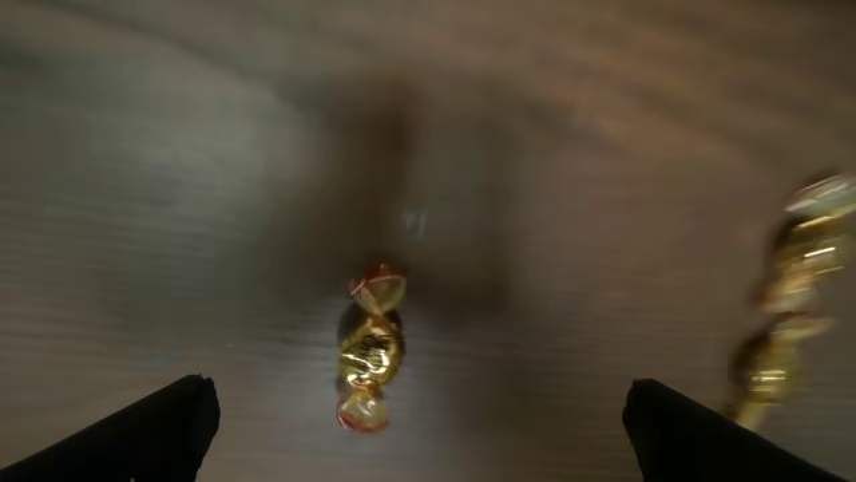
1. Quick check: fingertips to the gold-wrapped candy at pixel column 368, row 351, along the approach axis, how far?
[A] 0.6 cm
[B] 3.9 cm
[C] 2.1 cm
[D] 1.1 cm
[B]
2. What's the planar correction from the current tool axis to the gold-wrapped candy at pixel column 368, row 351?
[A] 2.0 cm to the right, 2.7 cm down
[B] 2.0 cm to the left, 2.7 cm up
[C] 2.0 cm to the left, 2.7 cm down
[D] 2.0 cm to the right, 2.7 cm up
[C]
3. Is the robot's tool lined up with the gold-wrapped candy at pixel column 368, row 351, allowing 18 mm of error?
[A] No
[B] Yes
[A]
